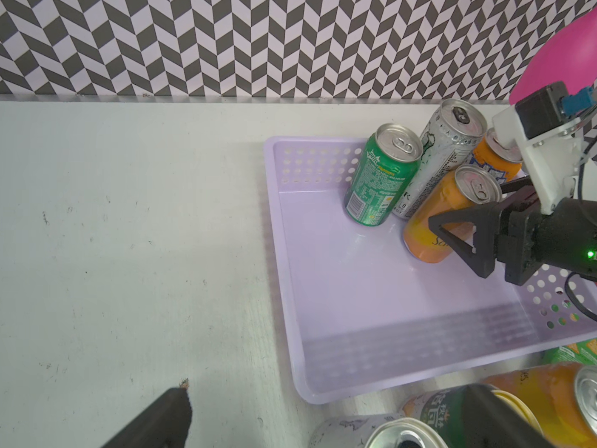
The distance between the lens and the lilac basket at (366,303) is 13 inches.
Looking through the camera, the silver can at (440,147) is about 12 inches away.
The green can at (383,174) lies at roughly 12 inches from the camera.
The camera is separated from the spot at (585,361) by 12 inches.
Looking at the spot at (139,207) and the spot at (130,80), the one further back is the spot at (130,80).
The range from the camera to the spot at (113,200) is 14 inches.
The camera sees the spot at (268,432) at a depth of 10 inches.
